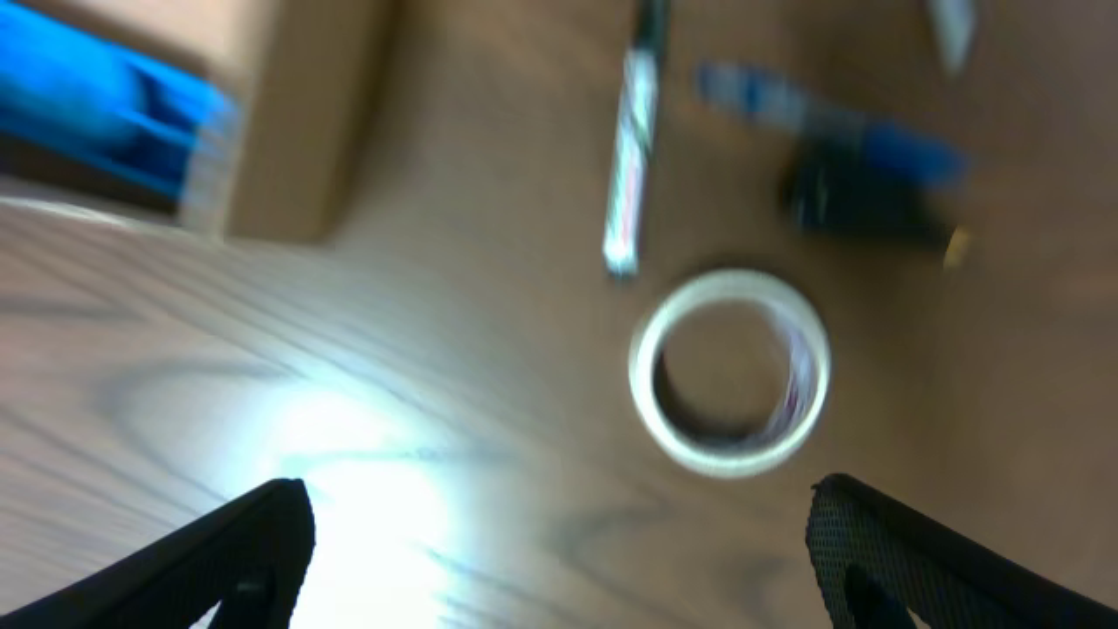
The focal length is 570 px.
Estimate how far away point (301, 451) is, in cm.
27.9
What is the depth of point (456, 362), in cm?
27.9
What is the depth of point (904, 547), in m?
0.069
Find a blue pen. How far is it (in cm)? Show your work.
Position in the image: (746, 89)
Endpoints: (698, 71), (960, 178)
Apparent size = √((960 − 698)² + (178 − 71)²) = 283 px
Real size ≈ 14.4 cm
Depth = focal length × real size / apparent size = 570 × 14.4 / 283 = 29.0 cm
